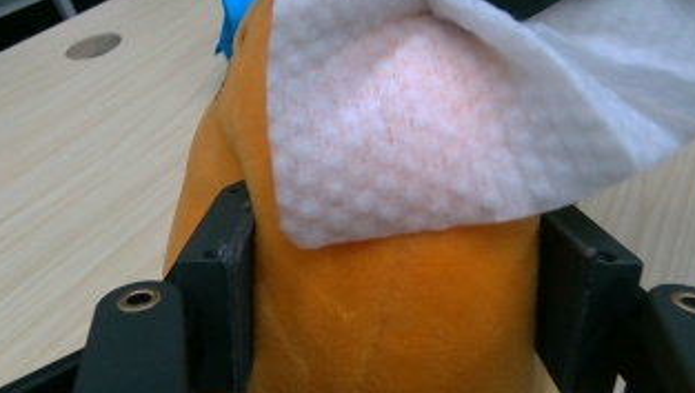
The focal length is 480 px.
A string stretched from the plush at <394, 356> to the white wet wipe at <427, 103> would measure 41 mm.
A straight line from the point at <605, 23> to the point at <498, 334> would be 52 mm long.
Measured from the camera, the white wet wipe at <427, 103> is 81 mm away.
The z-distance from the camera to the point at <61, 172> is 301 mm.
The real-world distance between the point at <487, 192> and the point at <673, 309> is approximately 31 mm.
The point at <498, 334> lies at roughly 76 mm from the camera.
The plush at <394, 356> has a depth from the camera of 74 mm.
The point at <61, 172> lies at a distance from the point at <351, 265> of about 291 mm.
